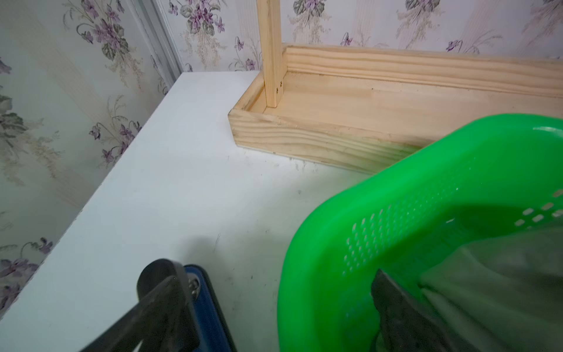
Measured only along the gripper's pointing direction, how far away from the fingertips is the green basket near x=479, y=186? 0.097 metres in the pointing direction.
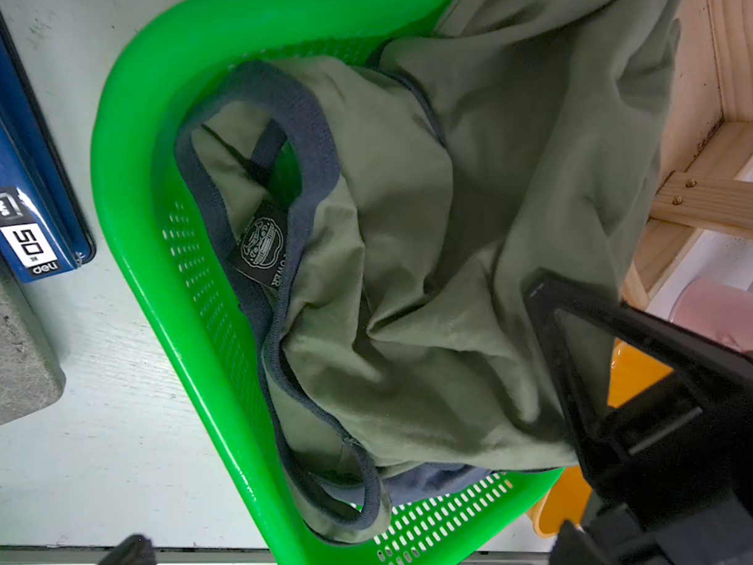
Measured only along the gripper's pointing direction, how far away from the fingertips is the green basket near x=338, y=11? 0.127 metres in the pointing direction.
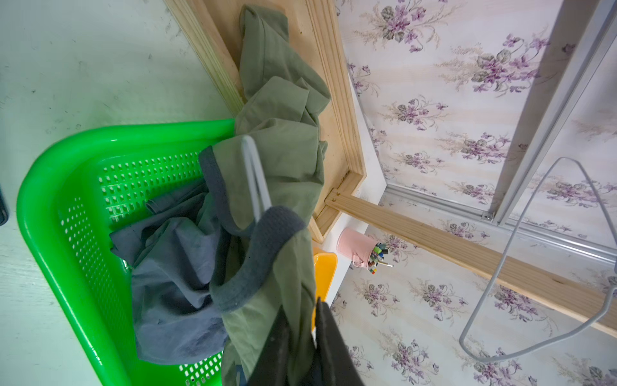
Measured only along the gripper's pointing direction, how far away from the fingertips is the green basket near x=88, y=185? 0.148 metres in the pointing direction.
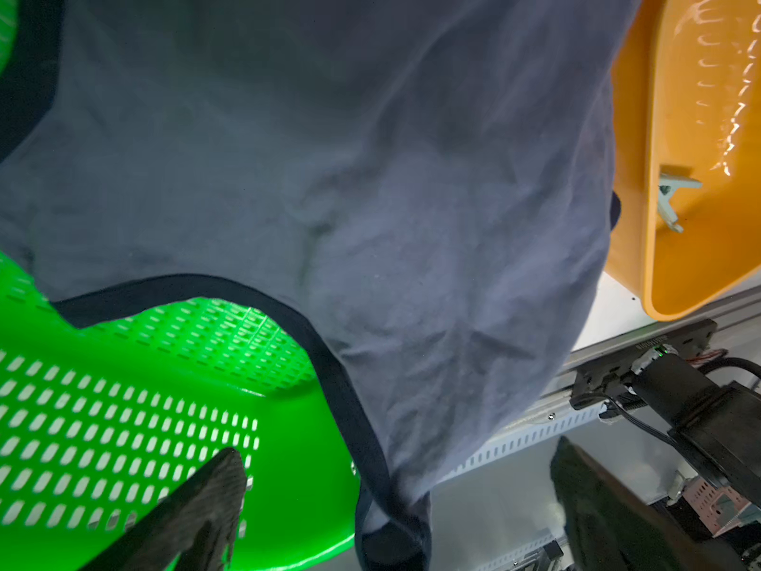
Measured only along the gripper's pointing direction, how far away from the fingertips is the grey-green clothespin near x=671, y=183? 0.192 metres in the pointing direction.
